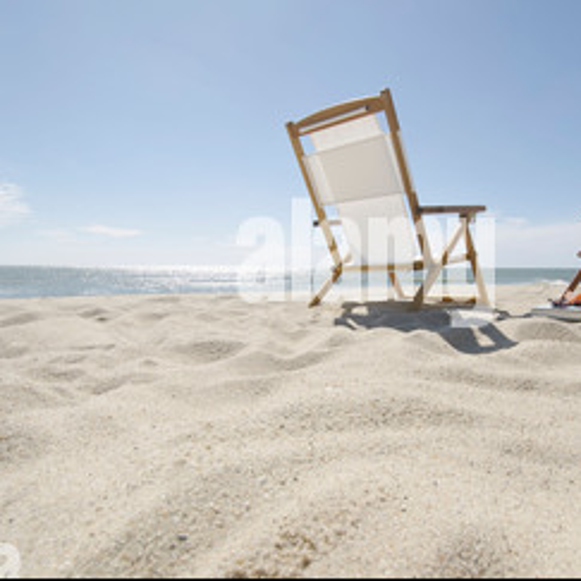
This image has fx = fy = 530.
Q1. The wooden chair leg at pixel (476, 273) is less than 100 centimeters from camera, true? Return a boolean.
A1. false

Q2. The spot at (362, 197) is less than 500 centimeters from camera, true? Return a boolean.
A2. true

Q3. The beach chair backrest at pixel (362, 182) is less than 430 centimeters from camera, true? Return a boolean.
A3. true

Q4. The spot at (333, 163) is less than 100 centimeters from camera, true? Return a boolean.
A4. false

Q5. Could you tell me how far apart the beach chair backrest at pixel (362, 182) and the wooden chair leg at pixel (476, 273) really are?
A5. Just about 61.3 centimeters.

